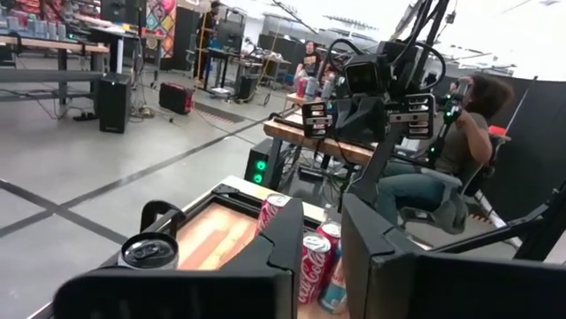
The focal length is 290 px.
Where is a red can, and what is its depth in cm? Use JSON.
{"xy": [317, 256], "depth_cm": 49.1}
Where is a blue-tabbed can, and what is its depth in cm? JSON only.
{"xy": [332, 297], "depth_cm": 52.1}
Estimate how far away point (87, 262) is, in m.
1.537
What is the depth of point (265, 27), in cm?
521.6
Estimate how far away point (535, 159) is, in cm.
294.0
